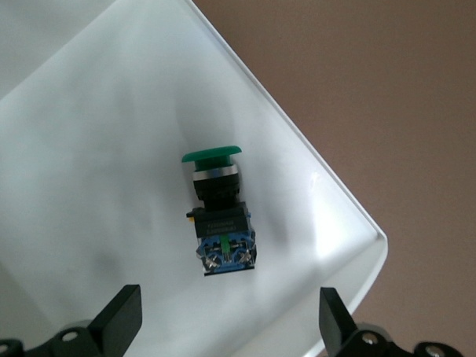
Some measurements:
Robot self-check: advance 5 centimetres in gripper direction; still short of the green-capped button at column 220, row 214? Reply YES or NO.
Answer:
NO
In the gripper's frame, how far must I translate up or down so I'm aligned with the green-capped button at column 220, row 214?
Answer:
3.7 centimetres up
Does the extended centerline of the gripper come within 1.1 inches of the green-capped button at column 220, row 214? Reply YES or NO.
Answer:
NO
